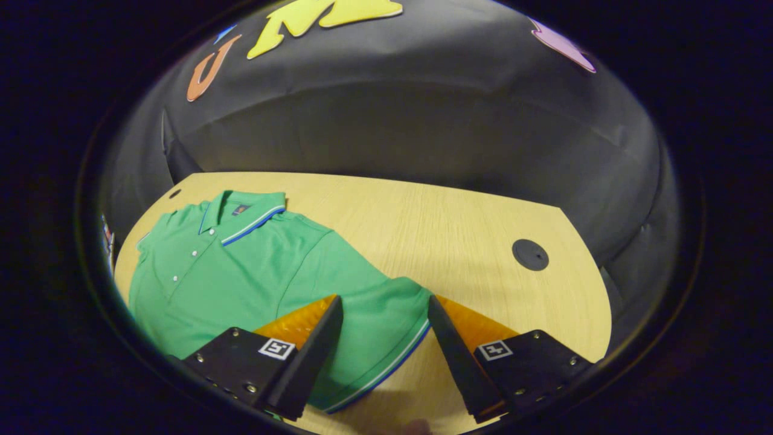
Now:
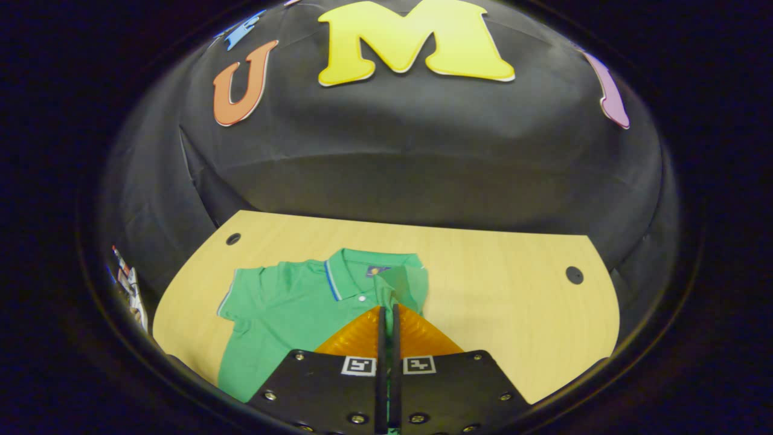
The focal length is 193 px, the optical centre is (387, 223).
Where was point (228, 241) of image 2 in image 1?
[171, 196]
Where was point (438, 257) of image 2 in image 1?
[304, 200]
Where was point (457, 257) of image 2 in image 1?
[326, 202]
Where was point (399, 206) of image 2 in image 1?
[290, 152]
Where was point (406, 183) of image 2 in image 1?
[292, 125]
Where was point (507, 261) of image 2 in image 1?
[397, 212]
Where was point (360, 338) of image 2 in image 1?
on the gripper
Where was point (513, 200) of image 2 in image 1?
[417, 133]
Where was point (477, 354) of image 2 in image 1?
on the gripper
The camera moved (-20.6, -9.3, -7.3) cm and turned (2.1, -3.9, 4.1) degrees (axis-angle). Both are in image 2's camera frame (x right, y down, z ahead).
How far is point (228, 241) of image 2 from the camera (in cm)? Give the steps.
Same point in image 1: (171, 196)
Lens distortion: too large to triangulate
Depth by eye ~ 39.7 cm
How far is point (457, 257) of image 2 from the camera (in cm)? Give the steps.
Same point in image 1: (326, 202)
Lens distortion: too large to triangulate
Depth by eye ~ 34.8 cm
